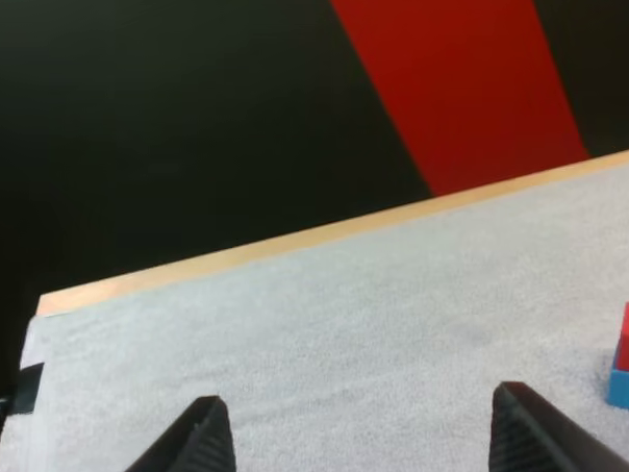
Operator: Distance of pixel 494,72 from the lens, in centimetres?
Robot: 85.4
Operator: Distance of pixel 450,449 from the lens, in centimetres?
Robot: 50.0
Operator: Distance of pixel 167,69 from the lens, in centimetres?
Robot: 79.7
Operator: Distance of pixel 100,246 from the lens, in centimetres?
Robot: 92.7
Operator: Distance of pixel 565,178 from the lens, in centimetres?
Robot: 81.9
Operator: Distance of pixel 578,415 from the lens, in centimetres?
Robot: 50.8
